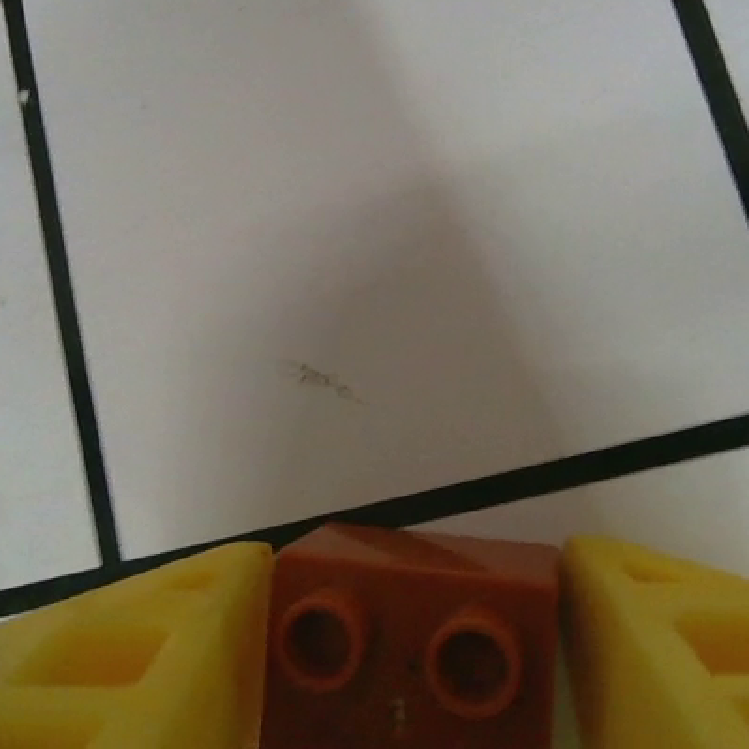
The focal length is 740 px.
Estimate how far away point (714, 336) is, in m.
0.093
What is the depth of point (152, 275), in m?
0.112
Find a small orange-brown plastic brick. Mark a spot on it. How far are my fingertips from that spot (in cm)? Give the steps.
Where the fingertips would meet: pixel (415, 580), depth ≈ 9.3 cm
Small orange-brown plastic brick: pixel (400, 661), depth ≈ 7.8 cm
Forward = object depth - fingertip depth = 7.8 - 9.3 = -1.5 cm
Right of the fingertips ≈ -0.2 cm
Down from the fingertips ≈ 0.3 cm
Straight-line distance = √(forward² + right² + down²) = √((-1.5)² + (-0.2)² + 0.3²) = 1.5 cm
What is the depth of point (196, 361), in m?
0.109
